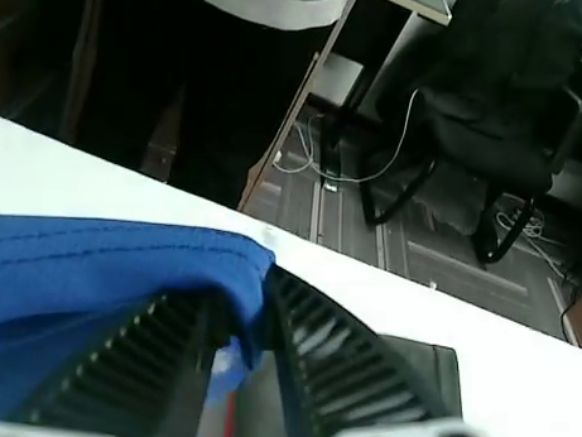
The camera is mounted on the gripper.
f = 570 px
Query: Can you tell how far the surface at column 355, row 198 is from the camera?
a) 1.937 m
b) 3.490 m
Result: a)
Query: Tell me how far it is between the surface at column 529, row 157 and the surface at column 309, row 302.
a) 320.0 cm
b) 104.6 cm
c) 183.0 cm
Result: c)
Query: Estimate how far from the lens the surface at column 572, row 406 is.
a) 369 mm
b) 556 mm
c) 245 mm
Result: b)
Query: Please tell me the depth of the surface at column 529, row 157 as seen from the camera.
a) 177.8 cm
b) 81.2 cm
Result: a)
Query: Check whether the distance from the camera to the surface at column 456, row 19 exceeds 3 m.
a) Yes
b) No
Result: b)
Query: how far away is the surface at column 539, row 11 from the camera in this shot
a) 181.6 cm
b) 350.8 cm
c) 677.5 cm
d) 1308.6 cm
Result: a)
